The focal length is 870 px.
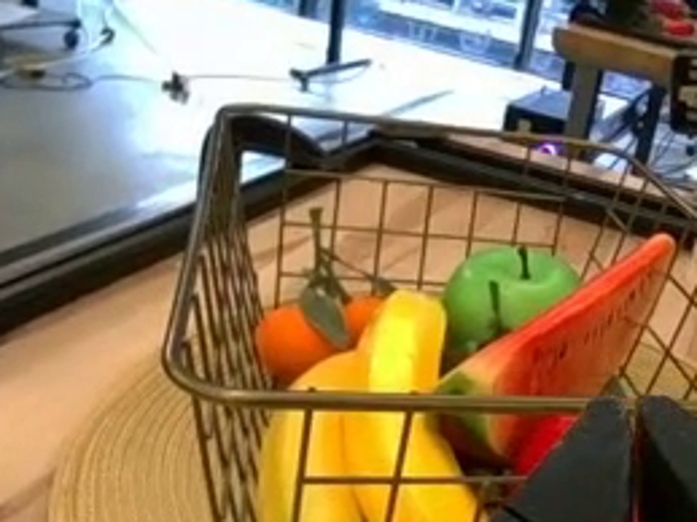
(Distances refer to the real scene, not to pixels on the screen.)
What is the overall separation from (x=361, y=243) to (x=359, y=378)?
30.0cm

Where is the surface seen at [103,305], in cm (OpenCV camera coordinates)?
(-12.7, 2.5, 51.1)

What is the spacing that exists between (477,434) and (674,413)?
8.65 inches

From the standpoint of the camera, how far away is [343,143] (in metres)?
0.803

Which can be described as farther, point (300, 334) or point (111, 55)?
point (111, 55)

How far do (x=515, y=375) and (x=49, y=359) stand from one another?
24.9 centimetres

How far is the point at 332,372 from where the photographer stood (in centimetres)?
35.7

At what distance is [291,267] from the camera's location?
0.586 meters

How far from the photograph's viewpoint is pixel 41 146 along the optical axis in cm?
339.8

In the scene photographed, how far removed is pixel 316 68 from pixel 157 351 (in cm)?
335.3

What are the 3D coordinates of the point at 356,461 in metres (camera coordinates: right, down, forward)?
(0.004, 0.070, 0.311)

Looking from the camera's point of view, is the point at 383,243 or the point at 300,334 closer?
the point at 300,334

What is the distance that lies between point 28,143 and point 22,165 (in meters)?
0.201

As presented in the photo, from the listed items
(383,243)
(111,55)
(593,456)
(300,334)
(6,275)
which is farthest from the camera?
(111,55)

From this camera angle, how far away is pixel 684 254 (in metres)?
0.694

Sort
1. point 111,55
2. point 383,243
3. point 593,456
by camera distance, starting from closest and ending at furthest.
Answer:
point 593,456, point 383,243, point 111,55

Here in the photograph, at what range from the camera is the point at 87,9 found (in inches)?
180.78

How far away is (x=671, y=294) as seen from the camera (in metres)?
0.607

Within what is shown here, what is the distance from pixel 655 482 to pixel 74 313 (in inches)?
17.79

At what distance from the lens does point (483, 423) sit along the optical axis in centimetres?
30.4

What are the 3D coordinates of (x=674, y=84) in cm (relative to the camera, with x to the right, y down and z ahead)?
(22.6, -12.4, 58.0)

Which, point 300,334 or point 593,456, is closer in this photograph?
point 593,456

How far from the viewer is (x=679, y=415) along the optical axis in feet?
0.302
